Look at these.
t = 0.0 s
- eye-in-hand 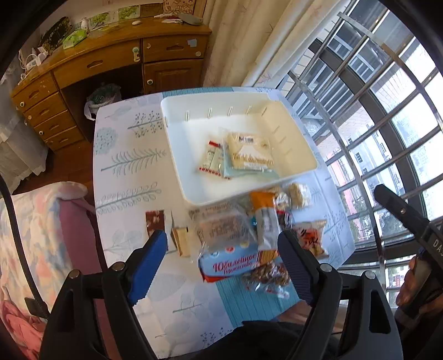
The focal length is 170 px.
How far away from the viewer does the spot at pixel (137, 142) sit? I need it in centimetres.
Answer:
38 centimeters.
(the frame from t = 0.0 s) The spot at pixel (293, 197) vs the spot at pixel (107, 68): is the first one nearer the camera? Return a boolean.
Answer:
True
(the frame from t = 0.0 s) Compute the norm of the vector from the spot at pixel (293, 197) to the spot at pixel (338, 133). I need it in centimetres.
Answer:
36 centimeters.
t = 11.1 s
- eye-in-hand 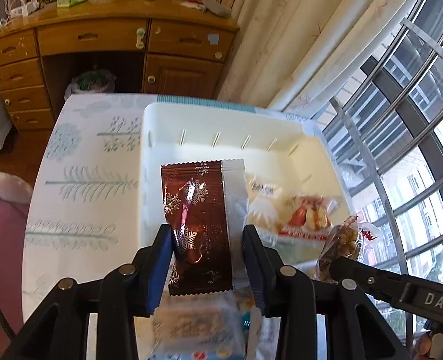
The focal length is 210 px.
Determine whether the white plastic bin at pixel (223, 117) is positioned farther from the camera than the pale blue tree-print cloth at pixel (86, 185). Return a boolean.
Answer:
True
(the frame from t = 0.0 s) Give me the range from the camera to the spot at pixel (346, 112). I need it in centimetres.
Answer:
44 centimeters.
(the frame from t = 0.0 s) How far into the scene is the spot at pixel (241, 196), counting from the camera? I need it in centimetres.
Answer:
38 centimeters.
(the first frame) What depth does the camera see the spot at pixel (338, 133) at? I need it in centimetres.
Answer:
50 centimeters.
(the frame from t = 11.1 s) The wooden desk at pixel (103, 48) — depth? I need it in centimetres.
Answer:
62 centimeters.
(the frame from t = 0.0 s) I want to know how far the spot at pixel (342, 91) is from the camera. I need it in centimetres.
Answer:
42 centimeters.
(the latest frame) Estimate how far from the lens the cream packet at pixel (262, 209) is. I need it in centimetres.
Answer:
31 centimeters.
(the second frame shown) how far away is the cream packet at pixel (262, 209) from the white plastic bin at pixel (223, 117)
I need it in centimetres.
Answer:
16 centimeters.
